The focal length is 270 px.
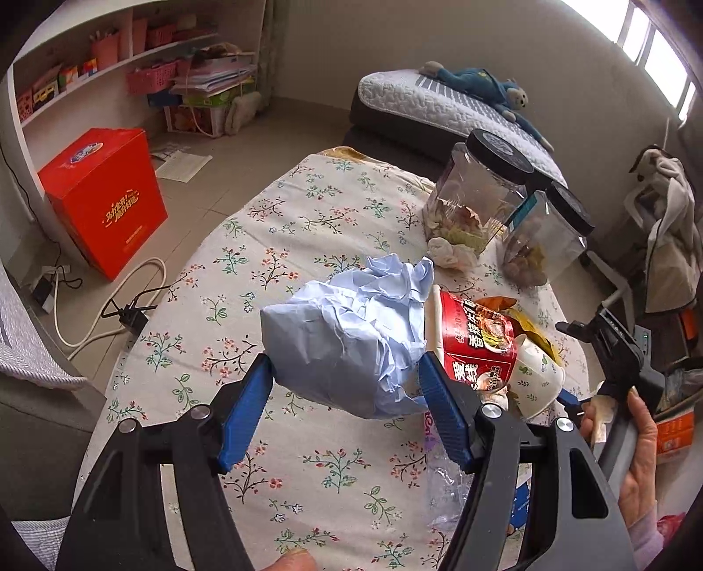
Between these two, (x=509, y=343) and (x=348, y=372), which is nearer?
(x=348, y=372)

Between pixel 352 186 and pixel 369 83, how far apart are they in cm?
33.1

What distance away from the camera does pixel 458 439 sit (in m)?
0.065

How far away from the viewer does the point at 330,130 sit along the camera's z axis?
3.390 feet

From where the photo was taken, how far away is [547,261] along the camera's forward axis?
1.040 feet

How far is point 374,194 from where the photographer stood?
15.56 inches

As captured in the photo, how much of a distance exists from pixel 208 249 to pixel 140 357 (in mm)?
150

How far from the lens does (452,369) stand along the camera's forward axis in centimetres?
19.0

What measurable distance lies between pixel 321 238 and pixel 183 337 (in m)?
0.196

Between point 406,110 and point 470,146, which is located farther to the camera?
point 406,110

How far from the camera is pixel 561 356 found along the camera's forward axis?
1.026ft

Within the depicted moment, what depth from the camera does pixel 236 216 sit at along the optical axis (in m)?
0.335

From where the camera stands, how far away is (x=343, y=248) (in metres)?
0.328

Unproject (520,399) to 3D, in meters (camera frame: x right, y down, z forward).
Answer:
(0.195, 0.122, 0.240)

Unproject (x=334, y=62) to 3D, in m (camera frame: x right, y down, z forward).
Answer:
(-0.051, -0.969, 0.846)

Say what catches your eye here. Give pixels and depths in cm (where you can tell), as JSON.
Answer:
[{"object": "white paper cup", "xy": [538, 380], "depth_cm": 23.0}, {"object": "crushed clear plastic bottle", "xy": [448, 488]}, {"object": "crumpled light-blue paper ball", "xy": [352, 334], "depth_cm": 9.5}, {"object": "red box", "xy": [106, 198]}, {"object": "floral tablecloth", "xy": [286, 229], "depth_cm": 33.0}, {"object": "red instant-noodle cup", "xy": [477, 347], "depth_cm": 20.0}]

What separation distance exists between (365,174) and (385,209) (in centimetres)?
7.9

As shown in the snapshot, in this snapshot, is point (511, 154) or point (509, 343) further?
point (511, 154)
